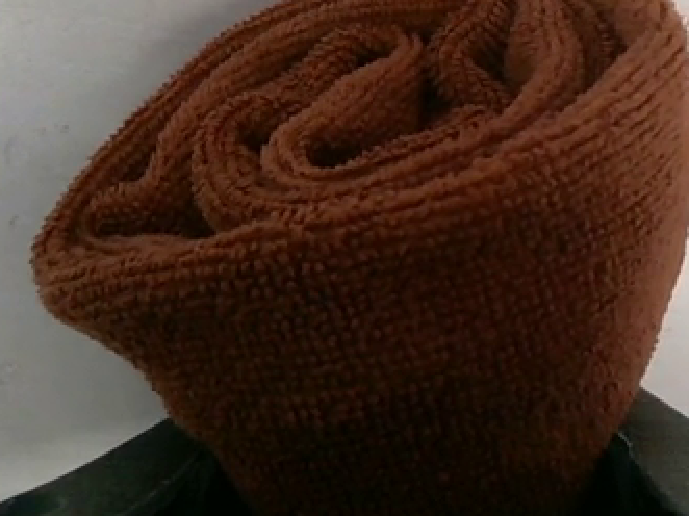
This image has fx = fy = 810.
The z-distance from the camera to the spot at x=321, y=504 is 8.9 cm.
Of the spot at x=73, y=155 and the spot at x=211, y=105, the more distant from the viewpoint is the spot at x=73, y=155.
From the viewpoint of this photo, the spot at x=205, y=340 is 8.2 cm away.
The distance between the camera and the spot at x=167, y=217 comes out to 9.4 cm.
